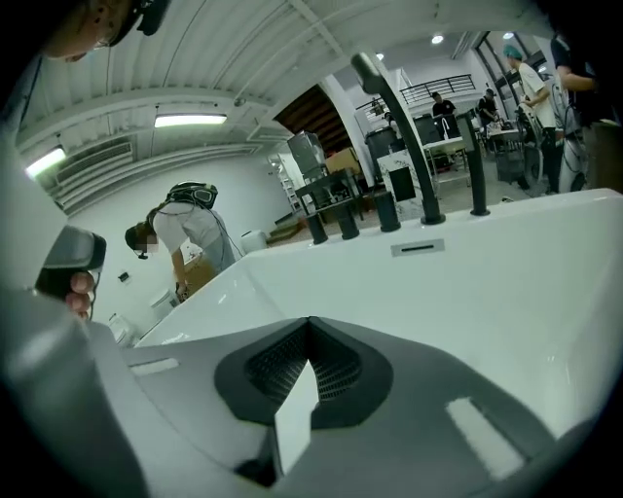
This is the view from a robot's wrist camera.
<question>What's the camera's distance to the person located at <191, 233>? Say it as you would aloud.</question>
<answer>Three feet</answer>
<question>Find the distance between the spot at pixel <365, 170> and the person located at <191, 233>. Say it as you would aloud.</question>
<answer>Nine feet</answer>
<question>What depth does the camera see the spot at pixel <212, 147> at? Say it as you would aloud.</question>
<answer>Eight feet</answer>
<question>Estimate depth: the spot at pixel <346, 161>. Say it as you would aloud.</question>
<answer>Eight feet</answer>
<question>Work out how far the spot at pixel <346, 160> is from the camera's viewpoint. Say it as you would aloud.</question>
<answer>Eight feet</answer>
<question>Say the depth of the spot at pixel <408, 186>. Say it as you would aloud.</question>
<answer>Five feet</answer>
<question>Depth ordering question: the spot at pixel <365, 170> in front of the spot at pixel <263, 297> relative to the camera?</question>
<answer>No</answer>
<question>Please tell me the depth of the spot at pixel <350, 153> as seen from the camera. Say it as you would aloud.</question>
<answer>Seven feet</answer>
